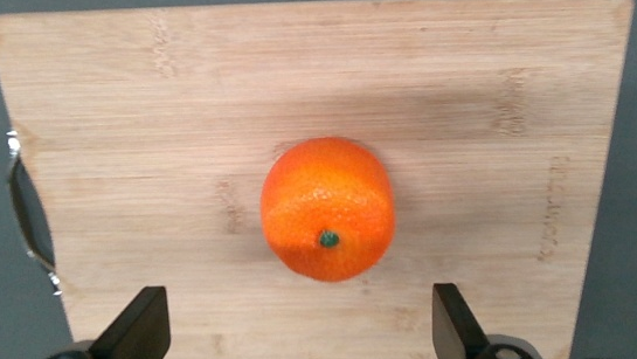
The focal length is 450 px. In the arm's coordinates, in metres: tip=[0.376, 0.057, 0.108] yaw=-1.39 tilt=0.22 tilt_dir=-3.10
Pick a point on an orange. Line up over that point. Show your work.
Orange: at (327, 209)
Spot straight below the gripper: (311, 246)
Gap right in the picture ≈ 0.009 m
Gap up in the picture ≈ 0.019 m
Picture right, in the arm's axes = (cos(yaw), sin(yaw)) = (cos(-1.39), sin(-1.39)) = (0.180, -0.984)
Picture up, in the arm's axes = (-sin(yaw), cos(yaw)) = (0.984, 0.180)
Move = gap right × picture right + gap up × picture up = 0.009 × (0.180, -0.984) + 0.019 × (0.984, 0.180) = (0.020, -0.005) m
Goal = tip + move = (0.376, 0.057) + (0.020, -0.005) = (0.396, 0.052) m
Length of the move = √(0.020² + (-0.005)²) = 0.021 m
Lined up before the move (within 0.02 m)? 0.021 ≥ 0.02, so no
